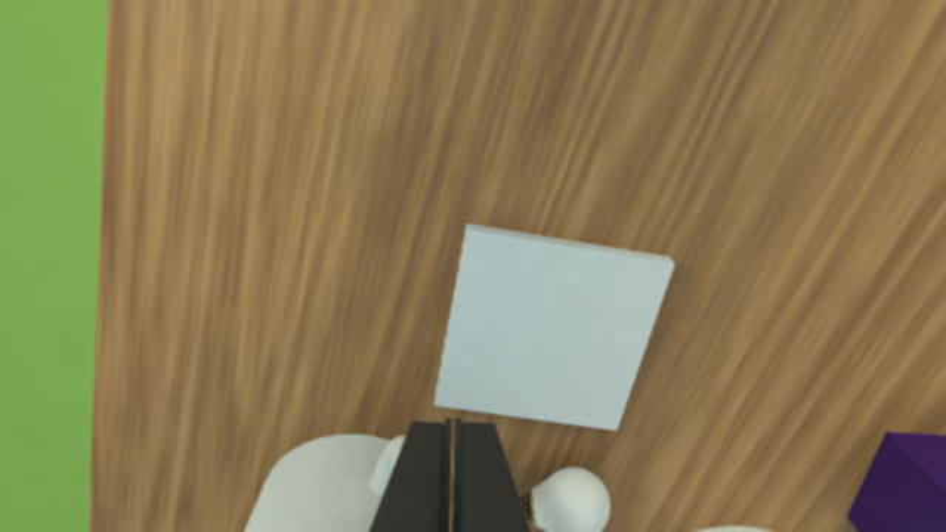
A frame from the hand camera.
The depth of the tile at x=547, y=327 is 20.9 centimetres.
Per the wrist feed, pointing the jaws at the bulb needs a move down.
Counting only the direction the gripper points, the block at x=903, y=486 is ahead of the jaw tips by 6.7 centimetres.
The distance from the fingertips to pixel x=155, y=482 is 18.1 centimetres.
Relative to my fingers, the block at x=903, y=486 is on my right.
